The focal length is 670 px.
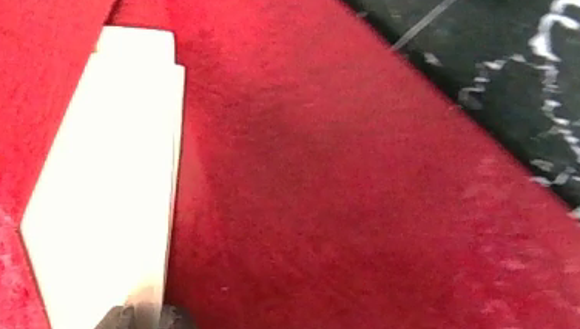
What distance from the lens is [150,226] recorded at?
13.6cm

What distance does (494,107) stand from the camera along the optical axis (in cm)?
11.2

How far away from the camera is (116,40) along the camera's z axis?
0.416 ft

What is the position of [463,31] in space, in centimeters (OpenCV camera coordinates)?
(2.6, -2.0, 11.0)

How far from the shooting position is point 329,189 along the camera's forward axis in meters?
0.122

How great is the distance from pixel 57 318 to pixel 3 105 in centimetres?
5.3

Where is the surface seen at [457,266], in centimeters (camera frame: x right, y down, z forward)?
(2.8, 1.8, 12.0)

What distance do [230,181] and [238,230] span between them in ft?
0.033

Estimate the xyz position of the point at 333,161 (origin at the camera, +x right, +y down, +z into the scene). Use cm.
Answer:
(0.7, 0.0, 12.1)

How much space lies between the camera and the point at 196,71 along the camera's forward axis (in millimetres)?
124

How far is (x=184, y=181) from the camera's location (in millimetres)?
132

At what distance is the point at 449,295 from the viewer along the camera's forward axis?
121 millimetres

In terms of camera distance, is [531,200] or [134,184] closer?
[531,200]

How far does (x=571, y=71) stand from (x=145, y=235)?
0.268ft

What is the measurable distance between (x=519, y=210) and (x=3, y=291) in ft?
0.390

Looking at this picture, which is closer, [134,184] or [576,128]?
[576,128]

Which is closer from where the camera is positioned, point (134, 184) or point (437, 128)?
point (437, 128)

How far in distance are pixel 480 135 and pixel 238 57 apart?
4.2 centimetres

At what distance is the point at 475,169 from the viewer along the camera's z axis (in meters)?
0.114

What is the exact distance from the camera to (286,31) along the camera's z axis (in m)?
0.117

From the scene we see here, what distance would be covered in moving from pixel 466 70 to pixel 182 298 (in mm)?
72
